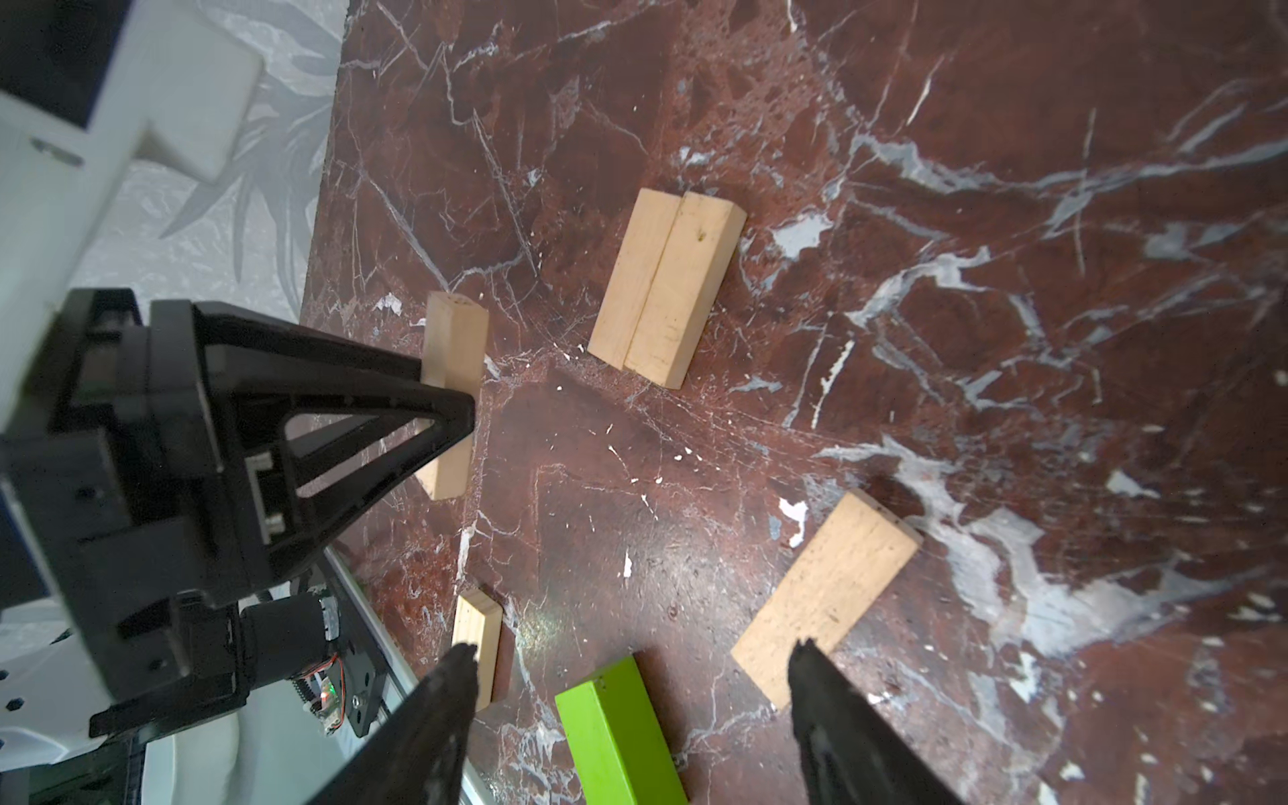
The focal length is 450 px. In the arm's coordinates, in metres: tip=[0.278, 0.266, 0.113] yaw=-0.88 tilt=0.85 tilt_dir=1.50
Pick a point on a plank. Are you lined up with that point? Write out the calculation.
Plank: pixel (852, 560)
Spot straight below the gripper: (780, 570)
Gap right in the image ≈ 0.024 m
Gap up in the image ≈ 0.007 m
Image right, in the arm's axes = (cos(yaw), sin(yaw)) = (cos(-0.88), sin(-0.88)) = (0.637, -0.771)
Image up, in the arm's axes = (-sin(yaw), cos(yaw)) = (0.771, 0.637)
Move = gap right * image right + gap up * image up = 0.024 * (0.637, -0.771) + 0.007 * (0.771, 0.637) = (0.021, -0.014) m
Goal = tip + move = (0.278, 0.266) + (0.021, -0.014) = (0.299, 0.252) m
Distance to move = sqrt(0.021^2 + (-0.014)^2) = 0.025 m
Lined up (within 0.02 m)? 0.025 >= 0.02, so no
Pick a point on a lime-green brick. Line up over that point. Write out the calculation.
Lime-green brick: pixel (606, 708)
Spot straight below the gripper: (780, 570)
Gap right in the image ≈ -0.074 m
Gap up in the image ≈ -0.063 m
Image right, in the arm's axes = (cos(yaw), sin(yaw)) = (cos(-0.88), sin(-0.88)) = (0.637, -0.771)
Image up, in the arm's axes = (-sin(yaw), cos(yaw)) = (0.771, 0.637)
Move = gap right * image right + gap up * image up = -0.074 * (0.637, -0.771) + (-0.063) * (0.771, 0.637) = (-0.096, 0.017) m
Goal = tip + move = (0.278, 0.266) + (-0.096, 0.017) = (0.182, 0.283) m
Distance to move = sqrt((-0.096)^2 + 0.017^2) = 0.097 m
Lined up to begin with (within 0.02 m)? 0.097 >= 0.02, so no
